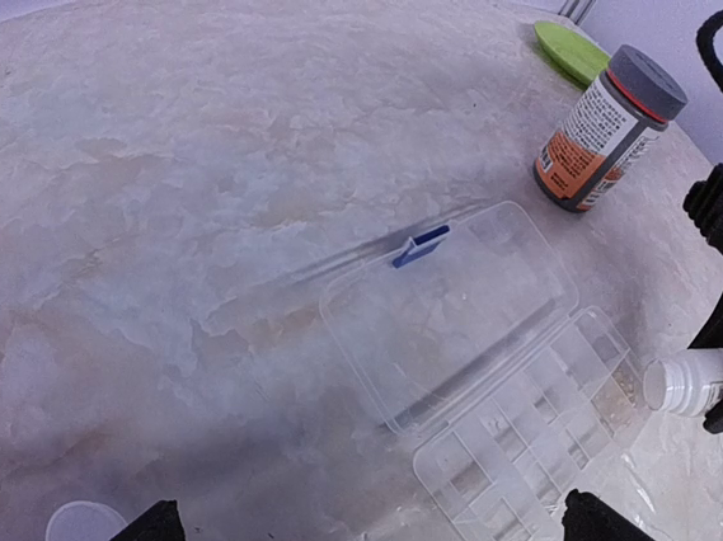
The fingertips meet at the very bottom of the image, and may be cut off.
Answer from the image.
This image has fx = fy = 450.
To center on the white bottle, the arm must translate right.
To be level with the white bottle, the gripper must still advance three inches.
